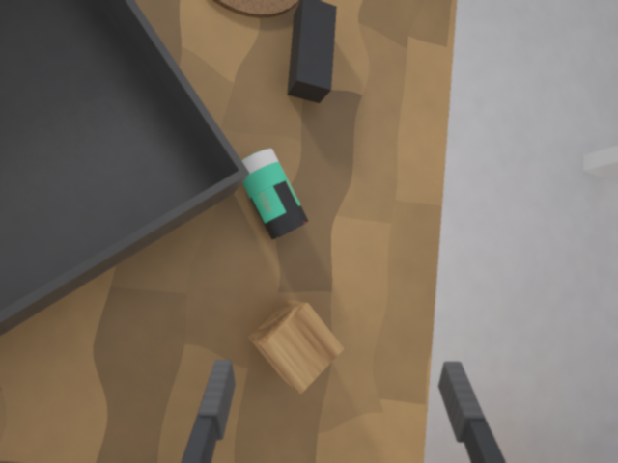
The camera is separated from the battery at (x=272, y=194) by 215 mm.
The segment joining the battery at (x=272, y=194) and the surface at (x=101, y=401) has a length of 143 mm.
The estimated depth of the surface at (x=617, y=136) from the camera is 1786 mm.
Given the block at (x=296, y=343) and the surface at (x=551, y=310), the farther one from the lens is the surface at (x=551, y=310).
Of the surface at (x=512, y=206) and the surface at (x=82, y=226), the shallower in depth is the surface at (x=82, y=226).
